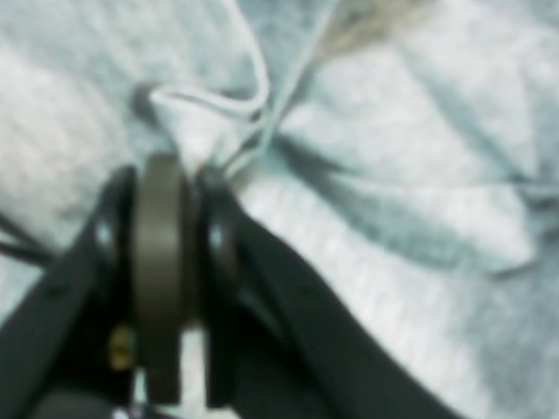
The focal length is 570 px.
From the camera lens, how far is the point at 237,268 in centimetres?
9.2

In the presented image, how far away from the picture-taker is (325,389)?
6.7cm

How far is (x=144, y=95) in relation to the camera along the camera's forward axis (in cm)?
12.4

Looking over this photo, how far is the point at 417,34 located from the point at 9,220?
9.6cm

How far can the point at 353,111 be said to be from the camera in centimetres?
12.8

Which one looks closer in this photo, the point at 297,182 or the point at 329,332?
the point at 329,332

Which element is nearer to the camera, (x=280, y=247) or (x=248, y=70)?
(x=280, y=247)

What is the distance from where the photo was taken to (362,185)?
13.1 cm

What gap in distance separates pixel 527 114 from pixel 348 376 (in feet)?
0.280

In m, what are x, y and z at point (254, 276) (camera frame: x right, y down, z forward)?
(-0.004, 0.011, 0.090)

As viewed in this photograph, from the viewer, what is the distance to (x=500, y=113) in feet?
0.429

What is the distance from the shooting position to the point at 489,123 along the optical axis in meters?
0.131

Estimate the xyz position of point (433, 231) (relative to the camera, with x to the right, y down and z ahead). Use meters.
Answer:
(0.033, 0.005, 0.134)

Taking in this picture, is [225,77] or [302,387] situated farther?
[225,77]

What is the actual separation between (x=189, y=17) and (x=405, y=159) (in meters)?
0.055

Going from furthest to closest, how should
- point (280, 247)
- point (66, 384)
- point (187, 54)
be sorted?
1. point (187, 54)
2. point (280, 247)
3. point (66, 384)

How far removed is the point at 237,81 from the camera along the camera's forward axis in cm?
12.5

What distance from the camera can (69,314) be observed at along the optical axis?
7.4 centimetres

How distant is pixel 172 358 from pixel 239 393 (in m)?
0.013

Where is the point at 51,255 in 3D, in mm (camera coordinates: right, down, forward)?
(-50, 10, 119)

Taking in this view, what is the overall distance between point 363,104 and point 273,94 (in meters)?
0.019

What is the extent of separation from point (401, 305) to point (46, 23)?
10.1cm

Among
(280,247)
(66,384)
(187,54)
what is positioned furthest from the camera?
(187,54)
